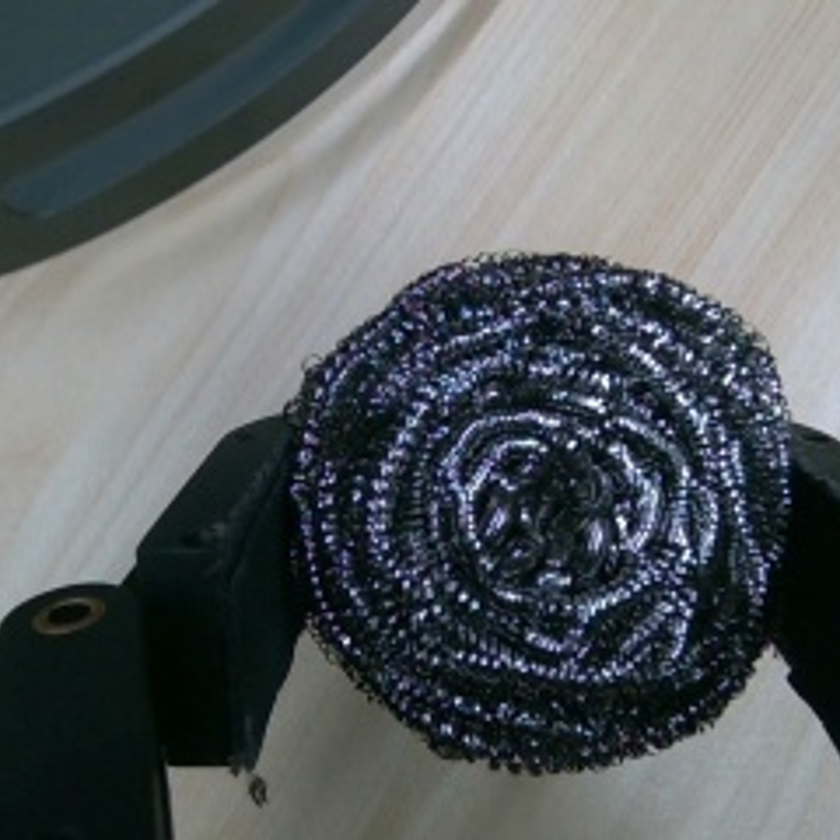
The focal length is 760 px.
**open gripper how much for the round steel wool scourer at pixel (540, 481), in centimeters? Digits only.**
5

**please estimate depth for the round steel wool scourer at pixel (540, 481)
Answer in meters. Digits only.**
0.08

